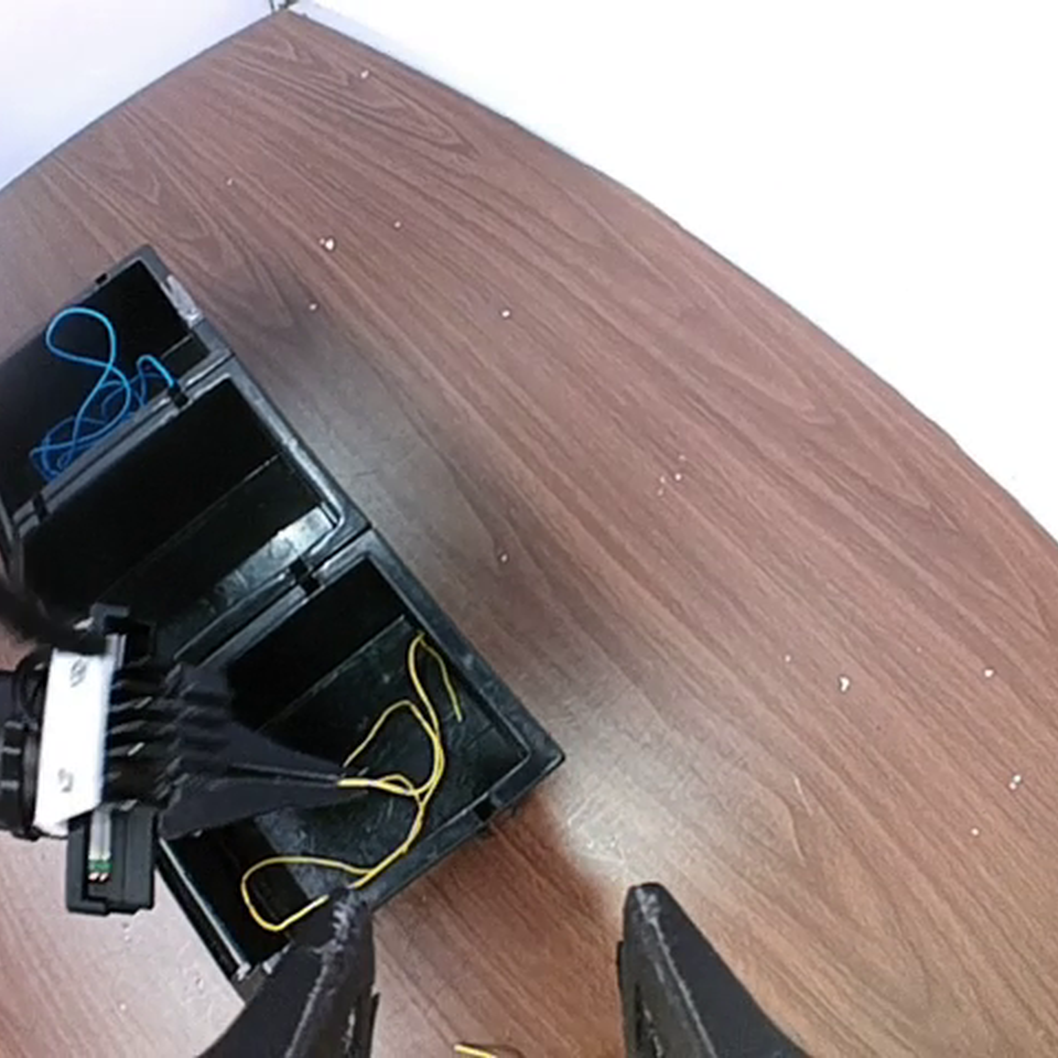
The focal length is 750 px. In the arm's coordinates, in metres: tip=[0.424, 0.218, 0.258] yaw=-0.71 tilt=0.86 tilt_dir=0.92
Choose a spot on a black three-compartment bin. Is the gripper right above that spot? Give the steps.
Black three-compartment bin: at (201, 519)
Where the gripper would land: (533, 878)
Gap right in the image ≈ -0.179 m
Gap up in the image ≈ 0.185 m
Image right, in the arm's axes = (cos(yaw), sin(yaw)) = (cos(-0.71), sin(-0.71)) = (0.758, -0.652)
Image up, in the arm's axes = (-sin(yaw), cos(yaw)) = (0.652, 0.758)
Move = gap right × image right + gap up × image up = -0.179 × (0.758, -0.652) + 0.185 × (0.652, 0.758) = (-0.015, 0.257) m
Goal = tip + move = (0.424, 0.218) + (-0.015, 0.257) = (0.409, 0.475) m
Distance to move = √((-0.015)² + 0.257²) = 0.257 m
Lined up (within 0.02 m)? 0.257 ≥ 0.02, so no
